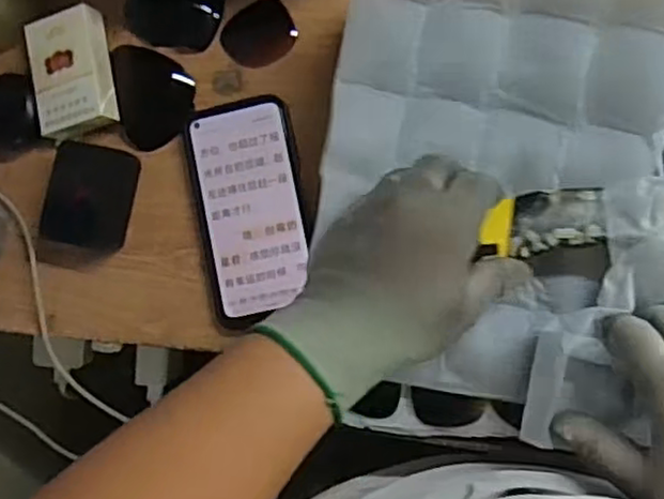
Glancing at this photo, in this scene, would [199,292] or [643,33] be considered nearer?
[643,33]

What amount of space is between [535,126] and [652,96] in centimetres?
7.0

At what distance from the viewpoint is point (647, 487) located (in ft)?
1.211

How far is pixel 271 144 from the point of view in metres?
0.538

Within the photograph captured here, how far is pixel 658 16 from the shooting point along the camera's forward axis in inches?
16.05

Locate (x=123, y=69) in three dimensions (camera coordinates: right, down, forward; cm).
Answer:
(-17.0, -14.8, 59.2)

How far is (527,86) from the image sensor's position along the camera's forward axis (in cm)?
45.0

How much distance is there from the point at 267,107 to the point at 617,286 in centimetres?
27.8

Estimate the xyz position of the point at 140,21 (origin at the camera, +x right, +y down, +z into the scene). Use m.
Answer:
(-0.151, -0.180, 0.572)

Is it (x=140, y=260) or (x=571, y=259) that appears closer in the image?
(x=571, y=259)

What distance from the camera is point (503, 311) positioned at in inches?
18.28

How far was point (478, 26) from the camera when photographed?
44.8 cm

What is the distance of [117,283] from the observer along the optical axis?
22.24 inches

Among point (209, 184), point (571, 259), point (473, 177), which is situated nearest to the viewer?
point (473, 177)

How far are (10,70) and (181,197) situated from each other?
17.3 centimetres

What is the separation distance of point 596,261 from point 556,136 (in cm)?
8.3

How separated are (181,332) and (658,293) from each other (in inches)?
13.17

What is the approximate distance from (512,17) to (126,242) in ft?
1.079

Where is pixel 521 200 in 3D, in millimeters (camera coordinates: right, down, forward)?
(113, -29, 428)

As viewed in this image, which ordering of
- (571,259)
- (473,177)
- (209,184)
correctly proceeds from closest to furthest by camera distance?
(473,177), (571,259), (209,184)

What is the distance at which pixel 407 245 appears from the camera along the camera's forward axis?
0.368 metres

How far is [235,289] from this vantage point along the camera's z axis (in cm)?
53.9

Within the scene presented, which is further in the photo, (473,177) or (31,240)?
(31,240)
